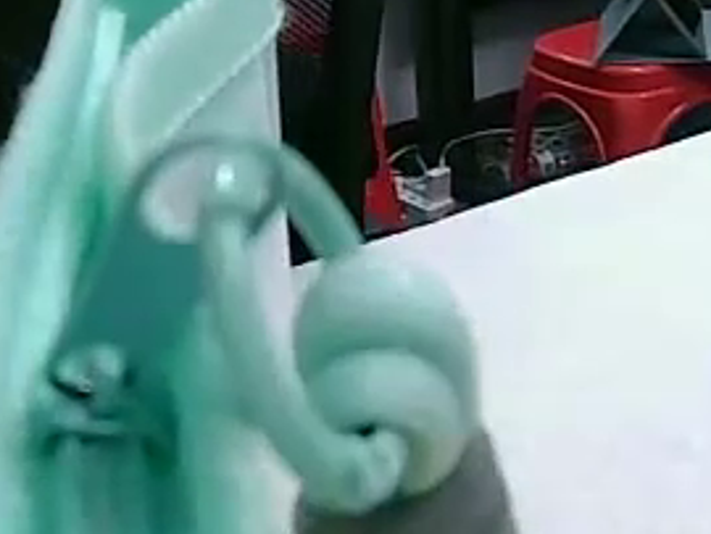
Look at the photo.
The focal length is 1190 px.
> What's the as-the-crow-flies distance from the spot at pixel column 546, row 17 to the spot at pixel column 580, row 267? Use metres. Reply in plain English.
The estimated distance from the spot at pixel column 580, row 267 to the spot at pixel column 546, row 17 is 1.791 m.
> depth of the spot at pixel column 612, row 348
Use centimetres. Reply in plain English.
Measured from the camera, the spot at pixel column 612, row 348 is 45.8 cm away.
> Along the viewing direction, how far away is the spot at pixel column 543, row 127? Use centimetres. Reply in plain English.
The camera sees the spot at pixel column 543, row 127 at a depth of 197.1 cm.
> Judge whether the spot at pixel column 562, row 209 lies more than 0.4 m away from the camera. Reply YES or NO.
YES
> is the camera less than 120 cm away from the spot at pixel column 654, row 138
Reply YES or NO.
NO
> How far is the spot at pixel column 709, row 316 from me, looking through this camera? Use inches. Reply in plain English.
Looking through the camera, the spot at pixel column 709, row 316 is about 18.5 in away.
